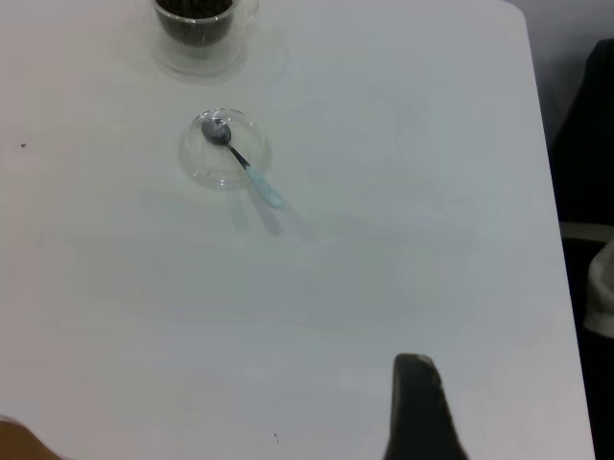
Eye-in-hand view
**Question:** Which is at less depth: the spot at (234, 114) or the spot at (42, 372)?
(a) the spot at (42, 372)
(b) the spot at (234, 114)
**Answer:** a

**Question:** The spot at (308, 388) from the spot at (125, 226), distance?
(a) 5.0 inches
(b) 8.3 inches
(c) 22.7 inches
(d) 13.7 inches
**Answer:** b

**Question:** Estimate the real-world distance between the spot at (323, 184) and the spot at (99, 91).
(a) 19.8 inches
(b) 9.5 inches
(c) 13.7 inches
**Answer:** b

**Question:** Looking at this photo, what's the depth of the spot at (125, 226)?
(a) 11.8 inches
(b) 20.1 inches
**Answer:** b

